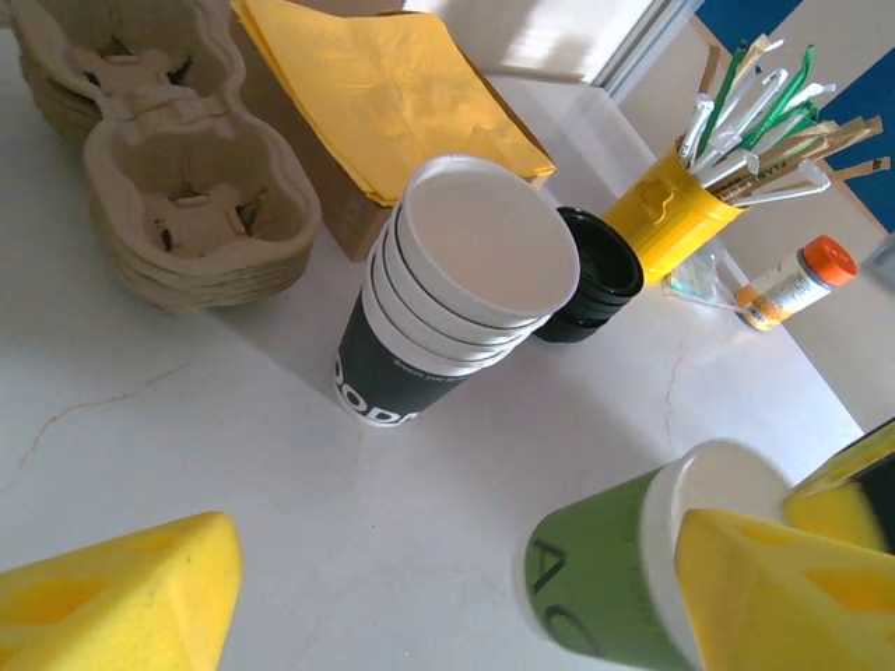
Operator: Estimate the offset from the camera to the green cup in centimetres, expressed along x right, y down, z forward.
Robot: [5.9, 9.4, 20.9]
